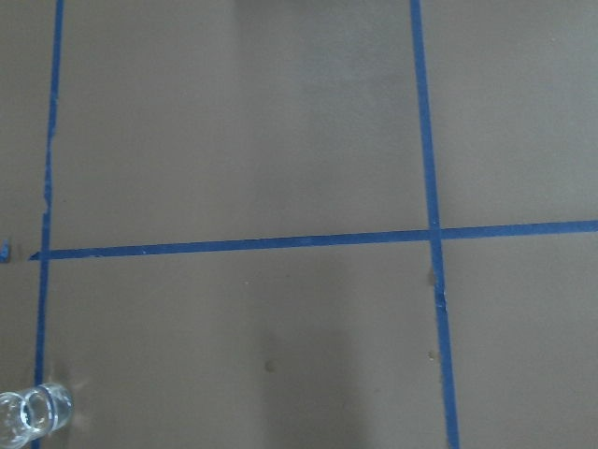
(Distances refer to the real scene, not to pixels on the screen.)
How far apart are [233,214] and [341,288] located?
5.12 inches

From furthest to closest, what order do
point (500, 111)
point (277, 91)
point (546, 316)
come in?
point (277, 91)
point (500, 111)
point (546, 316)

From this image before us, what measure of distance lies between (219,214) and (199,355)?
0.139m

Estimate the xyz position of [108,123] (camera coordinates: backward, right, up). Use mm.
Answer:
(-470, -208, 109)

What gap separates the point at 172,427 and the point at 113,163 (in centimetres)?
27.5

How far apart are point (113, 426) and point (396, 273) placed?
31.3cm

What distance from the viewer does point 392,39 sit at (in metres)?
0.434

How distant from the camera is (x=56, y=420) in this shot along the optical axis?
0.422 metres

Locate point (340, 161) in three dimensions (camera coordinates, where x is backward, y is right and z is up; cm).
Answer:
(-42.5, 4.0, 6.1)

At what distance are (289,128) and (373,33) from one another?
0.129 meters

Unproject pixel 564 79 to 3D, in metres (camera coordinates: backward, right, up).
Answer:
(-0.404, 0.248, 0.135)

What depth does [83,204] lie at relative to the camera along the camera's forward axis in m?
0.461

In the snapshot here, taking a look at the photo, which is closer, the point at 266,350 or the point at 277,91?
the point at 266,350

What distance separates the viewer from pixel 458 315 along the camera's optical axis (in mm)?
390

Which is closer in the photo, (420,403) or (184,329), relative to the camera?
(420,403)

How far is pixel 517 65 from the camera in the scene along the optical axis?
1.353 feet

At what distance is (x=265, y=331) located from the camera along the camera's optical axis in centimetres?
41.3

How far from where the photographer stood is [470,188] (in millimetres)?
403

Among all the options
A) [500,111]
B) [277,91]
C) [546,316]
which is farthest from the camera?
[277,91]

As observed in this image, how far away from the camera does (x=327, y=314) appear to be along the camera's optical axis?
407 mm

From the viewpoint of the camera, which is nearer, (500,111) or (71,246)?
(500,111)

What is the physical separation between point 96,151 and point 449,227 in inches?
14.73

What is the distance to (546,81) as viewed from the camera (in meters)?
0.406
